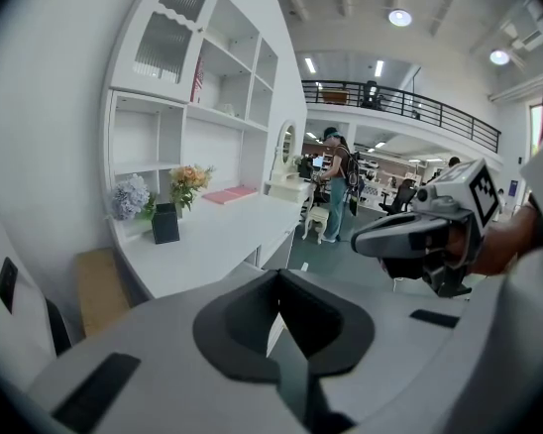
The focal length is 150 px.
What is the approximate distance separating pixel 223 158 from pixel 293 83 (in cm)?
166.9

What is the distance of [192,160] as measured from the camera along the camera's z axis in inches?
32.46

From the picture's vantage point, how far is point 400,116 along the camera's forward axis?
2.745m

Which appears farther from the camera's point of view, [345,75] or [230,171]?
[345,75]

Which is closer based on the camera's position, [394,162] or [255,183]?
[255,183]

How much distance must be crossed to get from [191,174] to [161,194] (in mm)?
424

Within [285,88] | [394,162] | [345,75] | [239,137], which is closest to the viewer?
[239,137]

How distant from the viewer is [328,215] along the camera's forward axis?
77.12 inches

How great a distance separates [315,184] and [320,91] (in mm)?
3655

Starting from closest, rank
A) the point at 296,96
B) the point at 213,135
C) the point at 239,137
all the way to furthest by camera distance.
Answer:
the point at 213,135 < the point at 239,137 < the point at 296,96

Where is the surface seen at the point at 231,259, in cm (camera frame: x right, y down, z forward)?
(-13.2, 14.0, 48.4)

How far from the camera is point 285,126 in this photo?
5.639ft

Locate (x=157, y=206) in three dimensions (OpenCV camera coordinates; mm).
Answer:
(-416, -29, 470)

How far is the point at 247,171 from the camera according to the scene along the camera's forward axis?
3.969 feet

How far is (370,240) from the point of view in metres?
0.130

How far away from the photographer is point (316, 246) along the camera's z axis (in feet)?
6.495

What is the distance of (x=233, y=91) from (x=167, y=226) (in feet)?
2.834

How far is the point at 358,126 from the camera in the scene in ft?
11.423

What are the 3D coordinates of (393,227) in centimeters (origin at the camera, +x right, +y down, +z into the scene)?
(12.0, 1.3, 12.2)

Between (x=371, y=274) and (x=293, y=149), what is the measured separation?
2.046 m

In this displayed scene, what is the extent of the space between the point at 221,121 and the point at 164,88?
47.4 cm

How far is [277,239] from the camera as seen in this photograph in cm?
79.0

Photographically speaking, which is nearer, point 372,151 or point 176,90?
point 176,90
